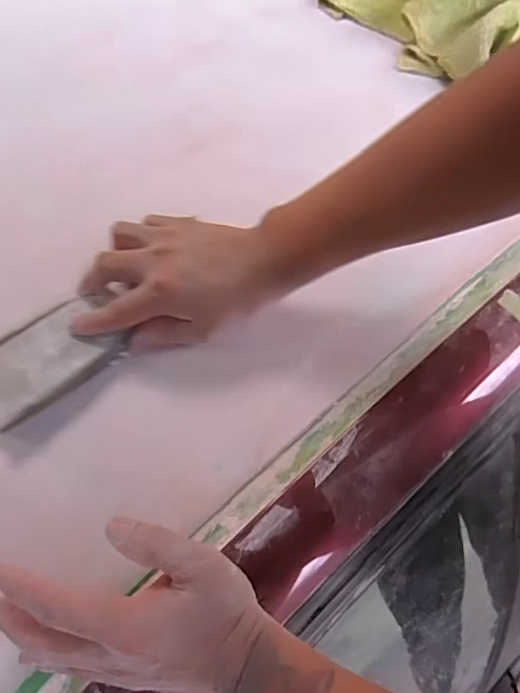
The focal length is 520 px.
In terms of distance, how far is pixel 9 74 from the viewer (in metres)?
0.622

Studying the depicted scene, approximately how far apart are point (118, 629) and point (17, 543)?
4.64 inches

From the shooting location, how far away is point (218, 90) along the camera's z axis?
0.610 metres

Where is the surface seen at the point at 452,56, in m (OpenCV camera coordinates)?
(0.190, -0.281, 0.588)

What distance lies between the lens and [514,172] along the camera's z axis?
1.024 feet

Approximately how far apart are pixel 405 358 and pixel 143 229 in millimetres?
224

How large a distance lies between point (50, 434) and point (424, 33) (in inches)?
22.28

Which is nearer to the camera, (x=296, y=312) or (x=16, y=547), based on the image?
(x=16, y=547)

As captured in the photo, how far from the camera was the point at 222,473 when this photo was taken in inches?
14.36

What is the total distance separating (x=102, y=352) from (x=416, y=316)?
0.251 metres

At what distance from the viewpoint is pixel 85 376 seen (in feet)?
1.278

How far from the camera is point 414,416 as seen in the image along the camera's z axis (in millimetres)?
397

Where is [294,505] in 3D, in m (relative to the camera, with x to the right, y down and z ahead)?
(0.024, 0.113, 0.354)

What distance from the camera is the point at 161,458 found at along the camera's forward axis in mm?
367

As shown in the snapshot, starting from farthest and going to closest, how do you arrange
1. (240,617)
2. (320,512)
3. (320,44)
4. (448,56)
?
(320,44), (448,56), (320,512), (240,617)

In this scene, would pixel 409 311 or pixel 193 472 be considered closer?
pixel 193 472

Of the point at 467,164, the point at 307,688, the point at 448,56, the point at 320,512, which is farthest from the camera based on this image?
the point at 448,56

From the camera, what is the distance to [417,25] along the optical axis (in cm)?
62.7

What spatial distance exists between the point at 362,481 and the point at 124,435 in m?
0.175

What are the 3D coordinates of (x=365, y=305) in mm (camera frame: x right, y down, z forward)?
(85, -29, 442)

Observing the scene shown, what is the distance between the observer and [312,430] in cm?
38.7

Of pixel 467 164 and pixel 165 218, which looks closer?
pixel 467 164

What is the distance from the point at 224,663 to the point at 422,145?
1.020ft
